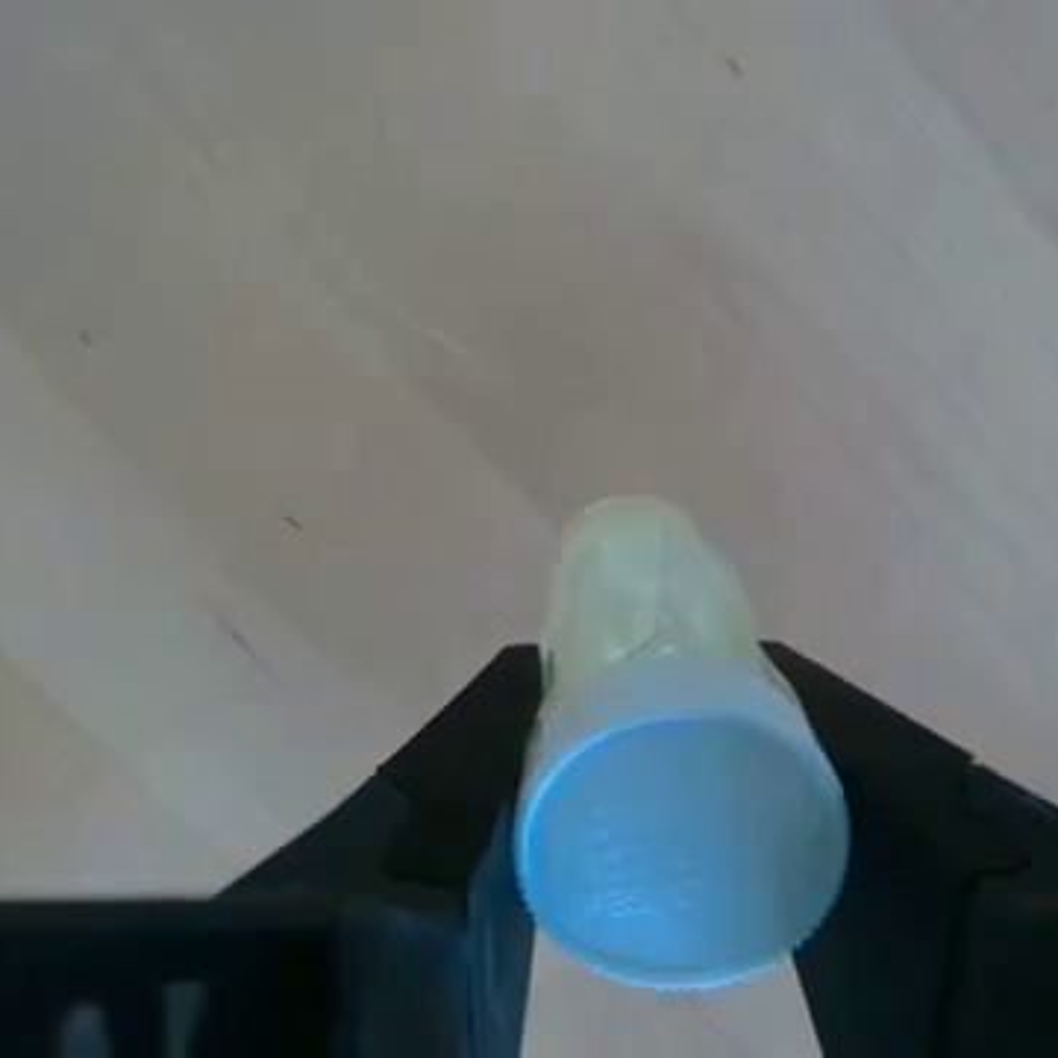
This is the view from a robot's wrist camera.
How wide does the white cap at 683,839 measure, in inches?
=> 1.0
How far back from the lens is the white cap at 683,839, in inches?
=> 2.7
